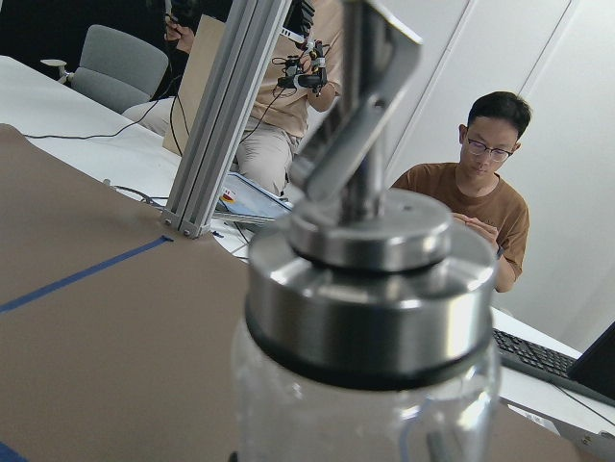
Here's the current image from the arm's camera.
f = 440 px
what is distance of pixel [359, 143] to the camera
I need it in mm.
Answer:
200
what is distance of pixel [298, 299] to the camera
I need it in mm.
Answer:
207
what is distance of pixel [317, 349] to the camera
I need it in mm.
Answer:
207
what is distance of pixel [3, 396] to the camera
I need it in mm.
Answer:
321
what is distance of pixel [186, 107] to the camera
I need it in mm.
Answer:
1291
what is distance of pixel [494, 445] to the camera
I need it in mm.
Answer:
509
